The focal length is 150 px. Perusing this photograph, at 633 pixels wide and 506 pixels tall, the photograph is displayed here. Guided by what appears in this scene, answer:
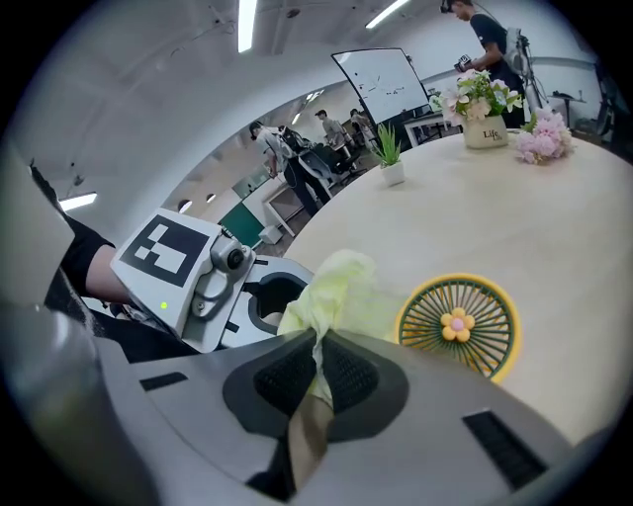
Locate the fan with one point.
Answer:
[457,327]

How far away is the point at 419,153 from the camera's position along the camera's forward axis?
37.9 cm

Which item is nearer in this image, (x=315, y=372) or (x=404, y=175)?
(x=315, y=372)

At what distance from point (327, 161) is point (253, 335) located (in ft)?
11.43

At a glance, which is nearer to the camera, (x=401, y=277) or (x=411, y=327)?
(x=411, y=327)

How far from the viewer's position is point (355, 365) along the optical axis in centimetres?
6.9

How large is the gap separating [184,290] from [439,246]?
0.795 ft

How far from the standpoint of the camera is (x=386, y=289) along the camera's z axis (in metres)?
0.15

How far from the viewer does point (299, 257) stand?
12.59 inches

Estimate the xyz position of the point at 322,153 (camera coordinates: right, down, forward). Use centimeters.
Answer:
(6.8, -222.1, 284.1)

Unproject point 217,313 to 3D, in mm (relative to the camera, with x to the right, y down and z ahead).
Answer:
(-75, 42, 94)

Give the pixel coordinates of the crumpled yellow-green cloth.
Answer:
[336,292]

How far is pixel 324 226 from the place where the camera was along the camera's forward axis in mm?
357

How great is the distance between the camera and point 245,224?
10.454ft

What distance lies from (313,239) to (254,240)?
3440mm

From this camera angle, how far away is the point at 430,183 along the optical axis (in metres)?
0.24

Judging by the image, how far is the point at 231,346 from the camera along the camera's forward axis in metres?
0.09

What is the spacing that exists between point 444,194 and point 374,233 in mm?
144

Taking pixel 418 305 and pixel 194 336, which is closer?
pixel 194 336

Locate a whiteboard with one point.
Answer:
[386, 84]
